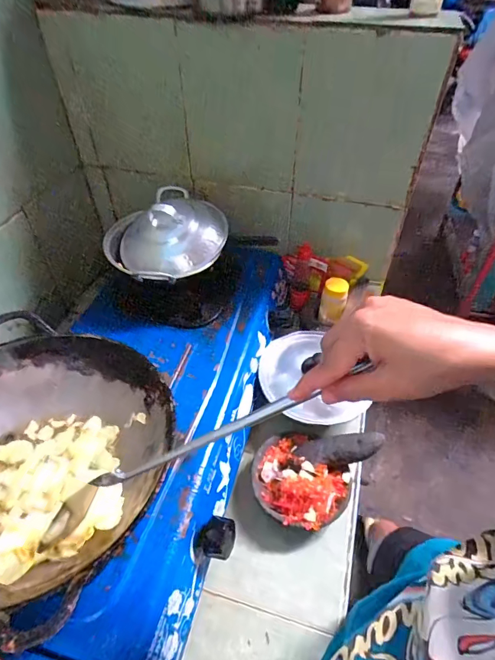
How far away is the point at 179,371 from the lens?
2.037 feet

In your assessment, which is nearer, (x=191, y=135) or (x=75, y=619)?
(x=75, y=619)

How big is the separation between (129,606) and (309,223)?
2.206 ft

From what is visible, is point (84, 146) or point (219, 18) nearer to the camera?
point (219, 18)

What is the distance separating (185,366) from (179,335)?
0.072 meters

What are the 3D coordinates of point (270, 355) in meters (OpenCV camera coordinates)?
(0.042, 0.045, 0.701)

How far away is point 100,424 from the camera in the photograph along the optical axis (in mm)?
508

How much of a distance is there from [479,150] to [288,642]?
1434 millimetres

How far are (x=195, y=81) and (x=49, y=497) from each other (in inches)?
26.57

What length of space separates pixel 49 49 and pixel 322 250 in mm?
609

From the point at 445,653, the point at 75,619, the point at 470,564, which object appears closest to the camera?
the point at 445,653

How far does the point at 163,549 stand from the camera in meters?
0.458

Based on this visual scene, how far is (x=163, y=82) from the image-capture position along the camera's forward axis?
2.258ft

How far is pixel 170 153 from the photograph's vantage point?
0.774 meters

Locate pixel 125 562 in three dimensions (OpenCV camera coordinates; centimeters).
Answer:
(-13.7, 26.1, 44.1)

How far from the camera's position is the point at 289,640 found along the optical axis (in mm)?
481

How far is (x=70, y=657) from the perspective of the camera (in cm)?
38.2

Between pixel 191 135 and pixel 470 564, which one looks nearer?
pixel 470 564

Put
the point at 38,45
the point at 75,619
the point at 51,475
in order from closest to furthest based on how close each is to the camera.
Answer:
the point at 75,619 < the point at 51,475 < the point at 38,45

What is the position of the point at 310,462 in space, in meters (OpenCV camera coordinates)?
(0.091, 0.190, 0.565)

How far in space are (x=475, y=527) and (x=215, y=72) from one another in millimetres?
1372

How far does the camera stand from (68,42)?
0.670 metres

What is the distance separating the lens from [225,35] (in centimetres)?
60.0
